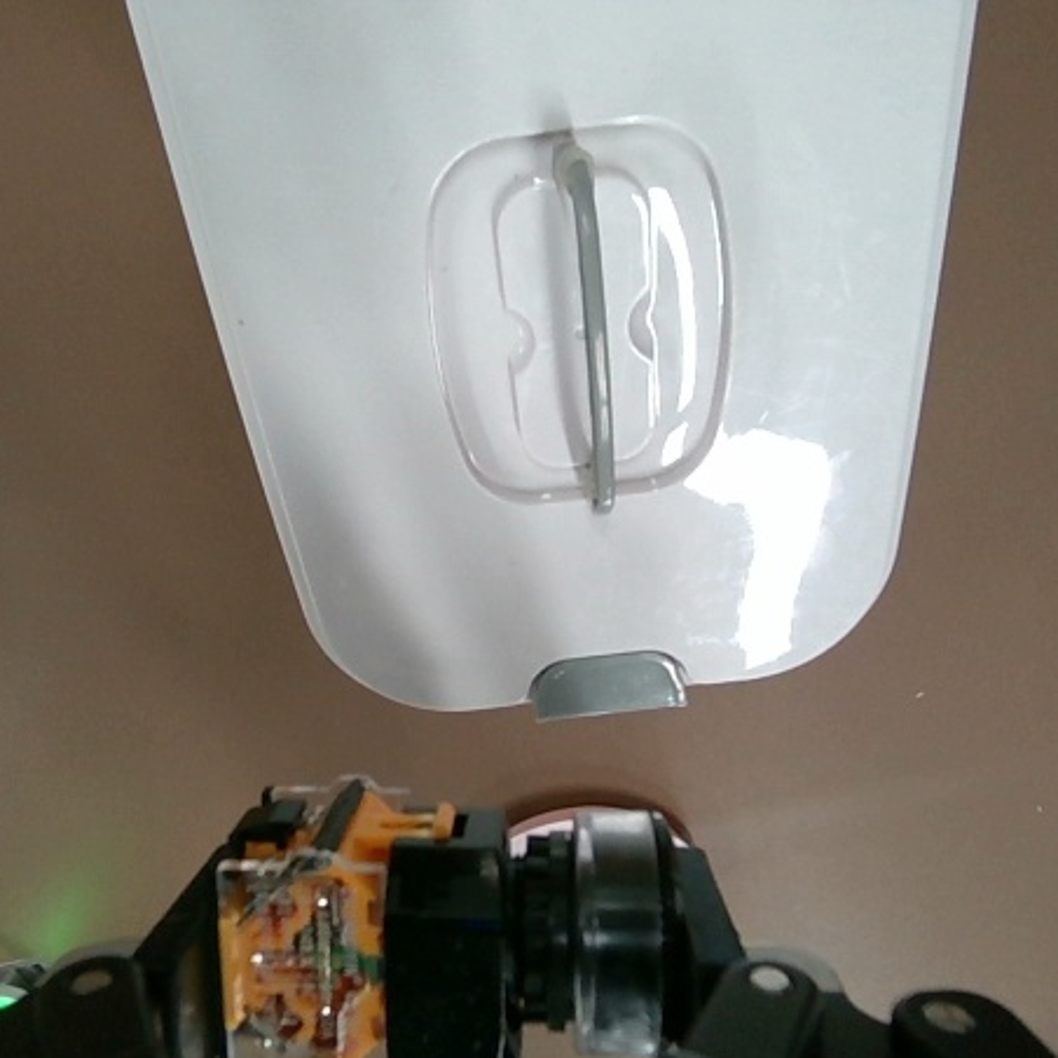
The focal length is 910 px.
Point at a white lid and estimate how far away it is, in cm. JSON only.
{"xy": [380, 204], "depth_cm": 27.5}
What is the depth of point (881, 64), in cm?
25.8
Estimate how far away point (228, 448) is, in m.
0.48
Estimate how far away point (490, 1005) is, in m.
0.12
